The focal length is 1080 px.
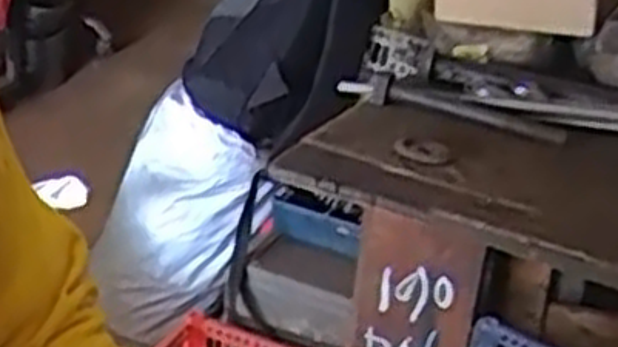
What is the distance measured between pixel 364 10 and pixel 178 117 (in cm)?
32.7

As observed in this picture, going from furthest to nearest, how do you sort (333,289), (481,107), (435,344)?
1. (333,289)
2. (481,107)
3. (435,344)

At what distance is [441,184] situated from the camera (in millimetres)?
1031

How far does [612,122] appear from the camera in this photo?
1.225 m

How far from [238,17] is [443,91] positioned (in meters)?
0.454

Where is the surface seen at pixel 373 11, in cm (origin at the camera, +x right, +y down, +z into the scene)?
(9.6, -24.2, 162.3)

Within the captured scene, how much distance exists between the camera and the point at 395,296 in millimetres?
1059

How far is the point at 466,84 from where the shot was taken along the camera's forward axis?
126.6cm

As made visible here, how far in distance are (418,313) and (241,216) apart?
1.991 feet

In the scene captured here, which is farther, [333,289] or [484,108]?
[333,289]

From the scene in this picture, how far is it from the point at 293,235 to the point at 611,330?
58.5 centimetres

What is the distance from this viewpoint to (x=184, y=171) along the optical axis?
1.652 m

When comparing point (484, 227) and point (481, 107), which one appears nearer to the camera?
point (484, 227)

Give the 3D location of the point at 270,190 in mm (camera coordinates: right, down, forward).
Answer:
(-59, 26, 1640)

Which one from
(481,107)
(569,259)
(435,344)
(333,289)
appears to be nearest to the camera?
(569,259)

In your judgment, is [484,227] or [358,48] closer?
[484,227]

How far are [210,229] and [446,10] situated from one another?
0.484 meters

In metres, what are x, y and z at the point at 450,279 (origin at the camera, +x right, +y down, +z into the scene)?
(0.132, 0.099, 1.026)

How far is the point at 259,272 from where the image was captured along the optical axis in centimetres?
160.9

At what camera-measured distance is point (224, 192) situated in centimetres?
163.2

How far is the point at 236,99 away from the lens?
5.229ft

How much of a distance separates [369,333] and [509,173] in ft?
0.700

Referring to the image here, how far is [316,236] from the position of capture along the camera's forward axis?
1.609 metres
